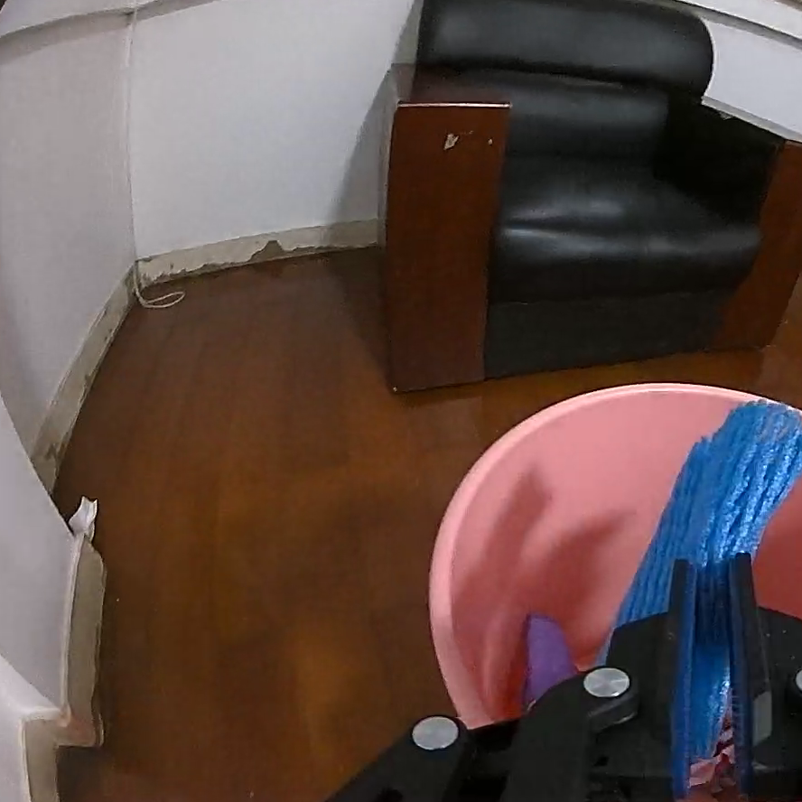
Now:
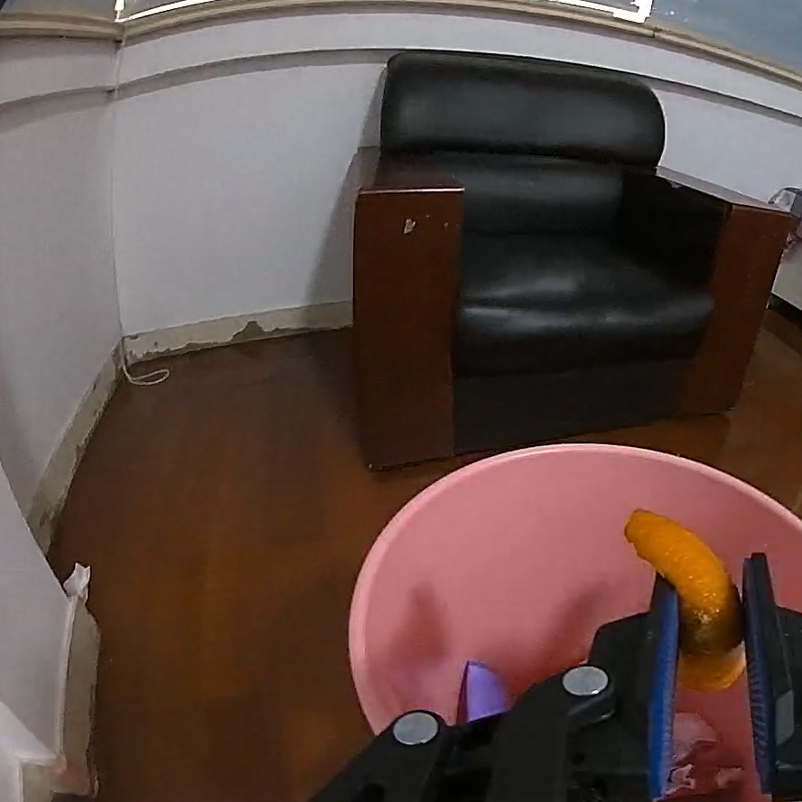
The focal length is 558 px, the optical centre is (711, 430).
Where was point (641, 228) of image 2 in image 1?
[686, 157]
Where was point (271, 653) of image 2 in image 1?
[287, 588]
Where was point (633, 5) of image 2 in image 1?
out of view
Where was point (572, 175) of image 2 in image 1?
[616, 99]
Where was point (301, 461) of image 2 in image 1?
[322, 385]
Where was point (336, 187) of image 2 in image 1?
[367, 104]
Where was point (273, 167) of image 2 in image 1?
[300, 84]
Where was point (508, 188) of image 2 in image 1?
[550, 109]
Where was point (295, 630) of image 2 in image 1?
[313, 563]
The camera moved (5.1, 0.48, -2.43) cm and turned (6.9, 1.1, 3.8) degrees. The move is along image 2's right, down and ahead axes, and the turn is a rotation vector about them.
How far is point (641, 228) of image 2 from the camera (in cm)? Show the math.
Match in image 1: (686, 157)
Lens distortion: too large to triangulate
Estimated depth ≈ 131.3 cm
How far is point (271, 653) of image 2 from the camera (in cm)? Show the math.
Match in image 1: (287, 588)
Lens distortion: too large to triangulate
Estimated depth ≈ 56.5 cm
